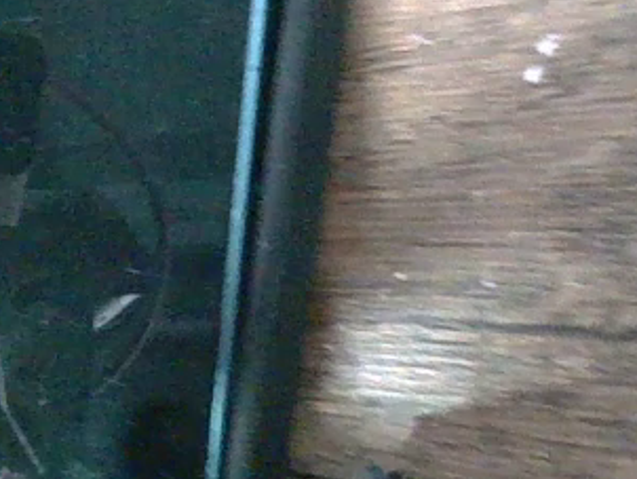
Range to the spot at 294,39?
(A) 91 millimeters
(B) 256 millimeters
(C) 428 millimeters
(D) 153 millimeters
(A) 91 millimeters

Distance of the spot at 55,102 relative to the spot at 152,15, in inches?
0.7 inches

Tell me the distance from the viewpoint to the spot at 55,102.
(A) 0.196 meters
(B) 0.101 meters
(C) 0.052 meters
(B) 0.101 meters

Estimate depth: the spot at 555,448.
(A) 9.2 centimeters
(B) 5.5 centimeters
(A) 9.2 centimeters

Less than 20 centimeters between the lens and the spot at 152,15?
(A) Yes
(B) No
(A) Yes

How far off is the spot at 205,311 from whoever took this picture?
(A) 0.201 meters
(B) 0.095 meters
(B) 0.095 meters

